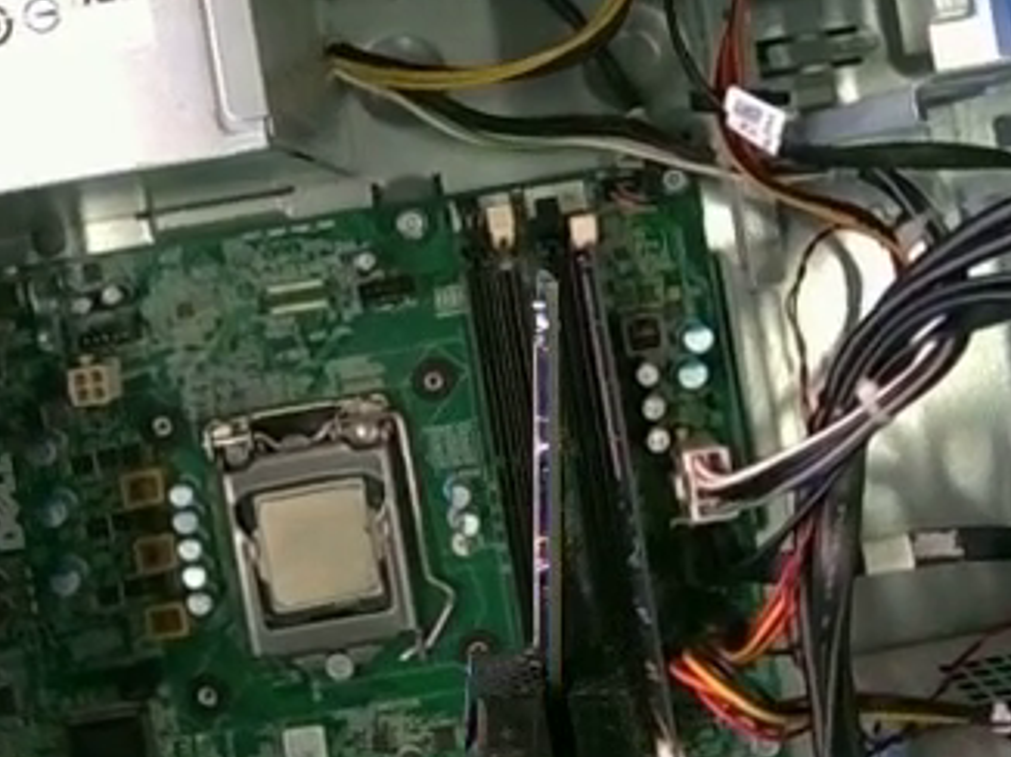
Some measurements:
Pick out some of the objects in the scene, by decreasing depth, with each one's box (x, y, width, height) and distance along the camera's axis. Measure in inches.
1. silver CPU processor: [208, 400, 245, 258]; 13.0 in
2. yellow wire: [726, 596, 59, 71]; 11.4 in

